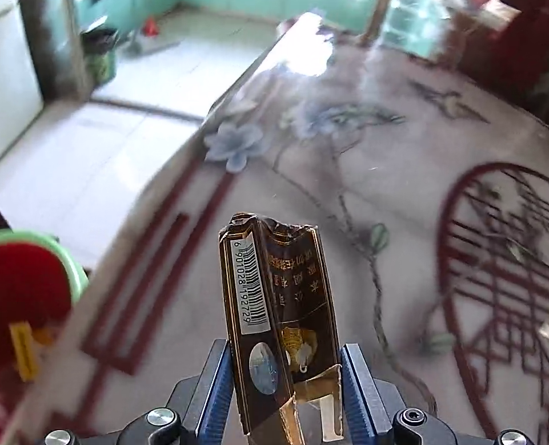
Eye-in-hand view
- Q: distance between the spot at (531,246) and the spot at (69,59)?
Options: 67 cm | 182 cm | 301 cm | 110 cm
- 182 cm
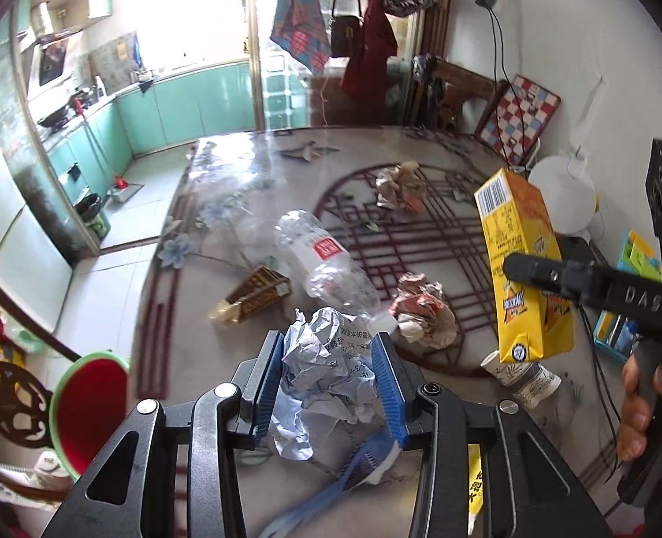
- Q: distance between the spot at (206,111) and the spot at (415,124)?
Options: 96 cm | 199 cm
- 199 cm
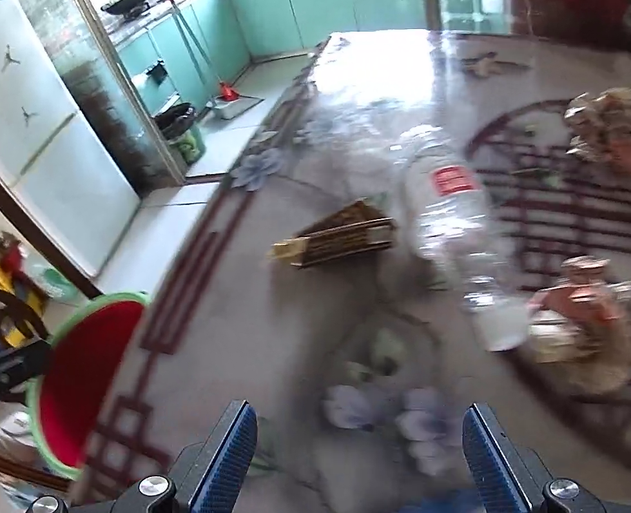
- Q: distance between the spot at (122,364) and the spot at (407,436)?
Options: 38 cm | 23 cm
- 23 cm
